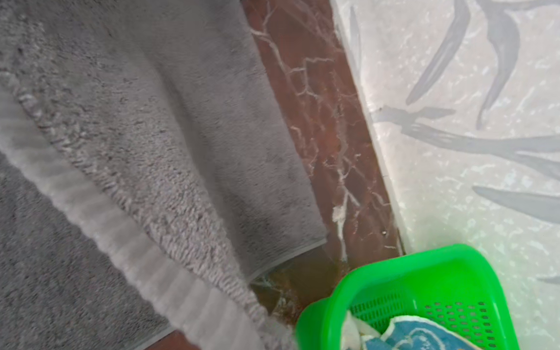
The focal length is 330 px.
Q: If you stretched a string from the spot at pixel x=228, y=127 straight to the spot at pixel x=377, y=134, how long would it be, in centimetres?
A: 27.0 cm
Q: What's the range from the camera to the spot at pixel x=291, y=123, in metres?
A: 0.414 m
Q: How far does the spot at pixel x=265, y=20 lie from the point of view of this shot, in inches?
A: 17.0 in
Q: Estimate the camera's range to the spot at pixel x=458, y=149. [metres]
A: 0.449 m
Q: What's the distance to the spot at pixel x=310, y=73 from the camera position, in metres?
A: 0.456 m
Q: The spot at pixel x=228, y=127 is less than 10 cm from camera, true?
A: no
